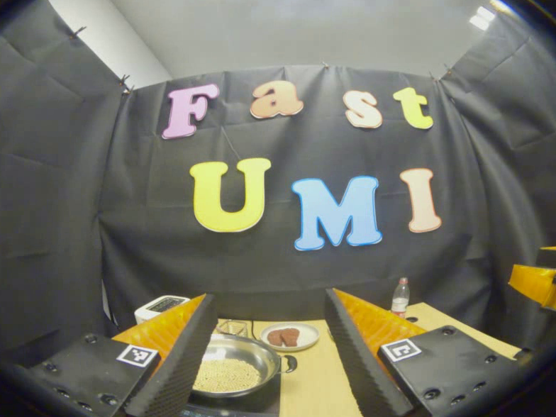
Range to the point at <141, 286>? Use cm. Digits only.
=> 84.8
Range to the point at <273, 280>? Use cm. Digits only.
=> 87.2
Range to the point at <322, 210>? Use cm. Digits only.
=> 90.3
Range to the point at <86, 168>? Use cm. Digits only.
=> 78.0
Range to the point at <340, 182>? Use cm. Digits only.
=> 92.6
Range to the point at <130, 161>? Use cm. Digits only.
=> 94.4
